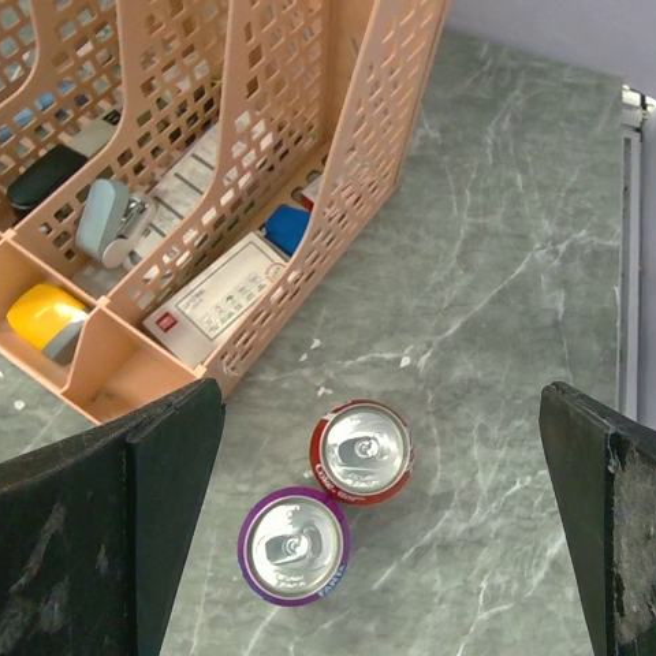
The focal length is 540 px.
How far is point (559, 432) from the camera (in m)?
0.133
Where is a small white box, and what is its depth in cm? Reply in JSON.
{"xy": [194, 321], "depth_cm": 40.3}
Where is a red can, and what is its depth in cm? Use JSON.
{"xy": [361, 454], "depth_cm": 31.9}
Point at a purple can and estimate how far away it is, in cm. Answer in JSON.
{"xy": [295, 536], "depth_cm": 29.8}
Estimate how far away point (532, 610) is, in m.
0.413
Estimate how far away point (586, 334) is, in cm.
50.0
